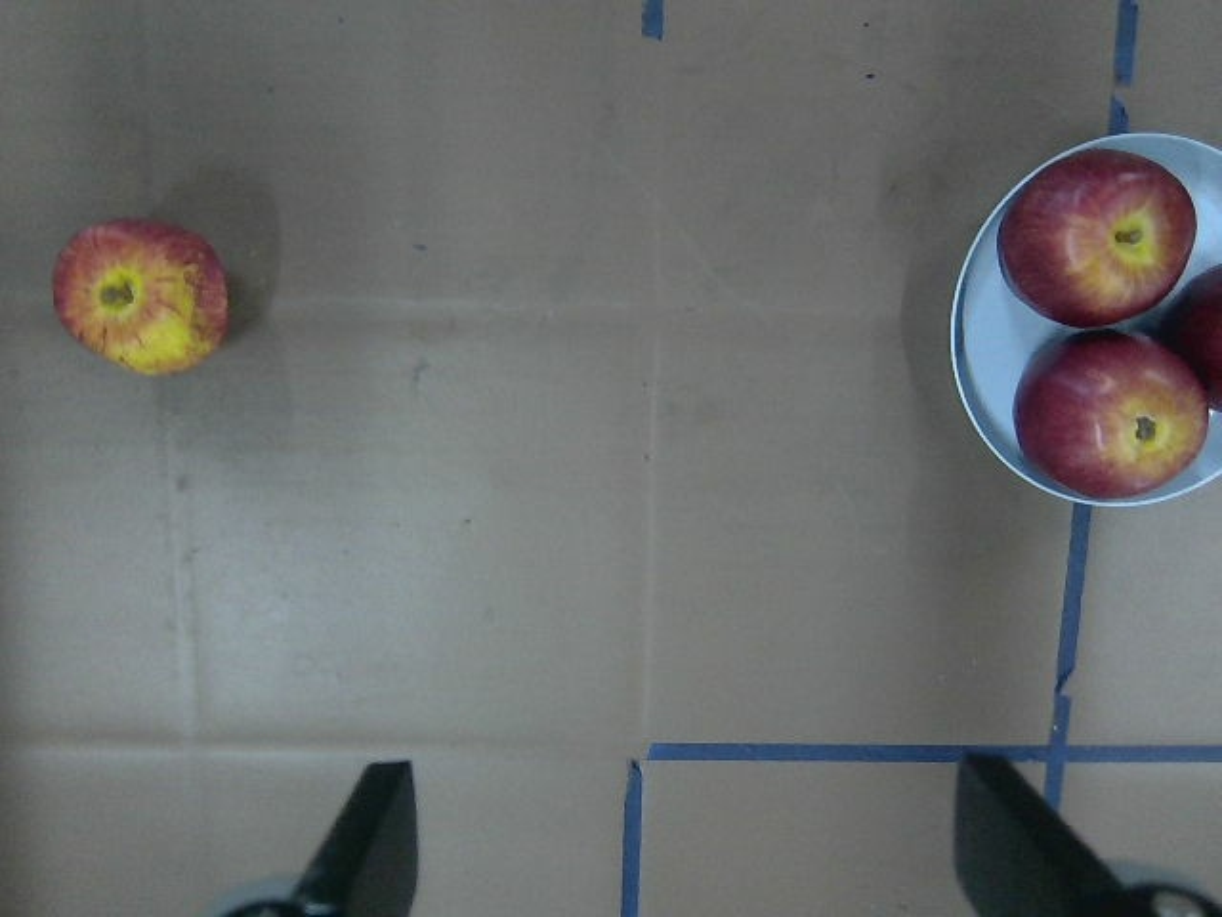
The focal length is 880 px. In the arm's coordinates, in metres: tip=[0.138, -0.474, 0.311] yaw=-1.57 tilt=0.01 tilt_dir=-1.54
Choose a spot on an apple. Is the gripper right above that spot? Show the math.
Apple: pixel (138, 285)
Spot straight below the gripper: (636, 515)
Gap right in the image ≈ -0.219 m
Gap up in the image ≈ 0.116 m
Image right, in the arm's axes = (cos(yaw), sin(yaw)) = (cos(-1.57), sin(-1.57)) = (0.001, -1.000)
Image up, in the arm's axes = (-sin(yaw), cos(yaw)) = (1.000, 0.001)
Move = gap right * image right + gap up * image up = -0.219 * (0.001, -1.000) + 0.116 * (1.000, 0.001) = (0.116, 0.219) m
Target = tip + move = (0.138, -0.474) + (0.116, 0.219) = (0.254, -0.255) m
Length of the move = sqrt(0.116^2 + 0.219^2) = 0.248 m
Lined up (within 0.02 m)? 0.248 >= 0.02, so no
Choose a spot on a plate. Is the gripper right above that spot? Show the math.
Plate: pixel (999, 329)
Spot straight below the gripper: (636, 515)
Gap right in the image ≈ 0.186 m
Gap up in the image ≈ 0.094 m
Image right, in the arm's axes = (cos(yaw), sin(yaw)) = (cos(-1.57), sin(-1.57)) = (0.001, -1.000)
Image up, in the arm's axes = (-sin(yaw), cos(yaw)) = (1.000, 0.001)
Move = gap right * image right + gap up * image up = 0.186 * (0.001, -1.000) + 0.094 * (1.000, 0.001) = (0.094, -0.186) m
Target = tip + move = (0.138, -0.474) + (0.094, -0.186) = (0.232, -0.660) m
Length of the move = sqrt(0.094^2 + (-0.186)^2) = 0.208 m
Lined up (within 0.02 m)? 0.208 >= 0.02, so no
